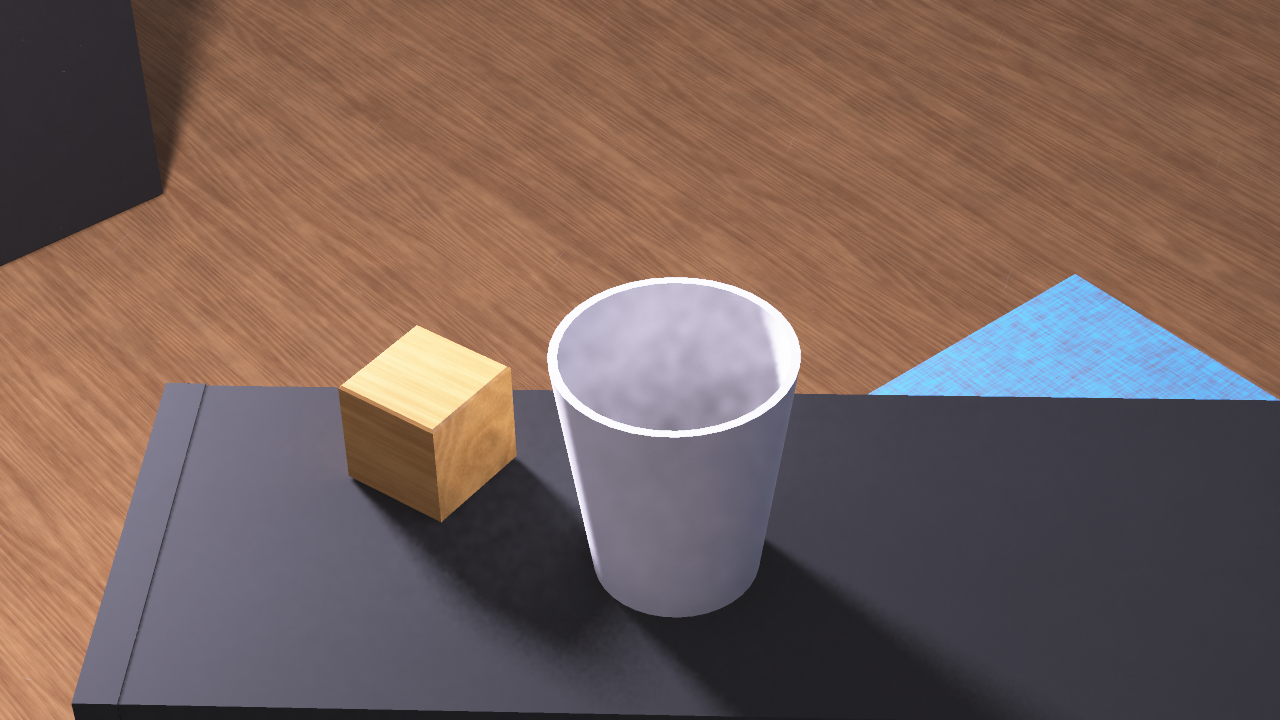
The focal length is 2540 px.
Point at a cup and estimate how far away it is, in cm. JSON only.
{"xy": [682, 486], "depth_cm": 77.1}
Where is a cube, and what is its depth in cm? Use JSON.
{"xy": [428, 422], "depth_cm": 83.2}
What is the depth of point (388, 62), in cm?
323.4
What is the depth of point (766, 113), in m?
3.127
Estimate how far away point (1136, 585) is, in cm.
82.6
